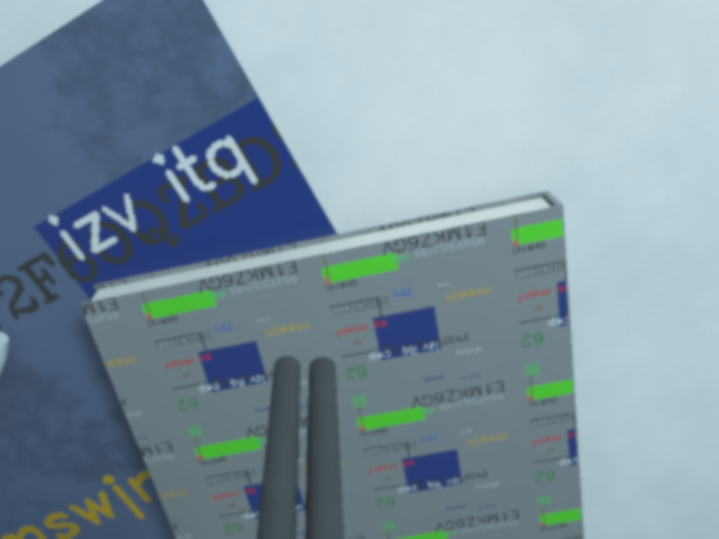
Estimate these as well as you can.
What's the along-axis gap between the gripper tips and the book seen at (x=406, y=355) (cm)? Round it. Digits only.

12

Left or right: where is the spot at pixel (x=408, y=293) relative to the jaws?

right

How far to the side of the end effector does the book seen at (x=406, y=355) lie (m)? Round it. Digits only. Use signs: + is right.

0.04

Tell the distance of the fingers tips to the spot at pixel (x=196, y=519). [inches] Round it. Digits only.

8

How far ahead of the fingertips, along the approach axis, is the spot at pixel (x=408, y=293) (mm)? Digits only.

125

